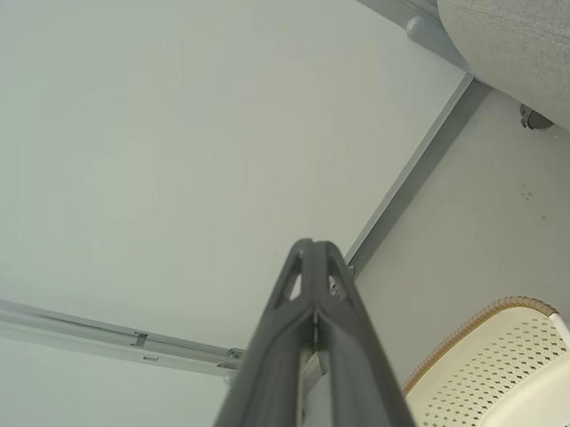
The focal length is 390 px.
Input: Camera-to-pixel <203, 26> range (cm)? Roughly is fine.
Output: About 67 centimetres
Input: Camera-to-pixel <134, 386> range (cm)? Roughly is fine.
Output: About 90 centimetres
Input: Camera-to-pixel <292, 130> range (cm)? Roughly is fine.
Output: About 78 centimetres
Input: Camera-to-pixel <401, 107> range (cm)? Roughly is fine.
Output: About 77 centimetres
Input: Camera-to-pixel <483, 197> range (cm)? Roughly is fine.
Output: About 69 centimetres
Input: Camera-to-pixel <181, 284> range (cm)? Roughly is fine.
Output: About 98 centimetres
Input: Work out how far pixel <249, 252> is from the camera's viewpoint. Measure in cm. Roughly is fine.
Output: About 94 centimetres
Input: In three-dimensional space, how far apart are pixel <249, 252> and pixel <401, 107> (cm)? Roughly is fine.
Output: About 48 centimetres
